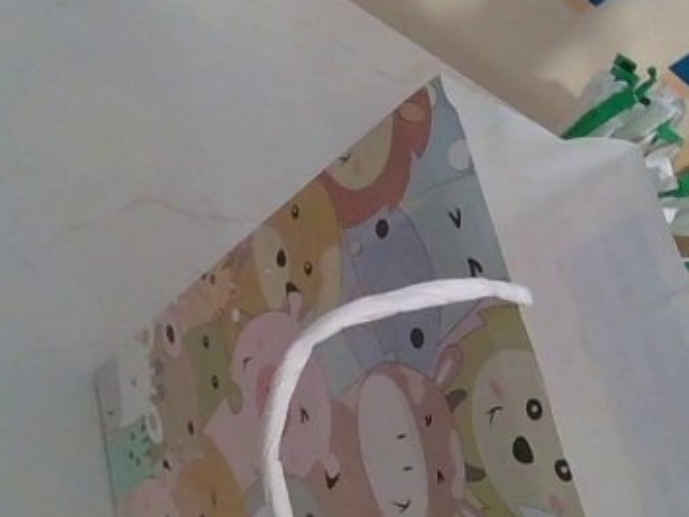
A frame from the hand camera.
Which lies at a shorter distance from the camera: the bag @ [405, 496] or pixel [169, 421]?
the bag @ [405, 496]

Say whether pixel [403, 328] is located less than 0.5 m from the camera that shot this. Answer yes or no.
yes

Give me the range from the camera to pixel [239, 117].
0.550 m

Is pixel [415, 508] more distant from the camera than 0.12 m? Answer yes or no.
yes

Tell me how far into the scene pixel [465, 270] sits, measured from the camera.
0.212 m

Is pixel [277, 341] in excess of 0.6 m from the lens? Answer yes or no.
no

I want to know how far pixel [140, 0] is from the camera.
0.538 m

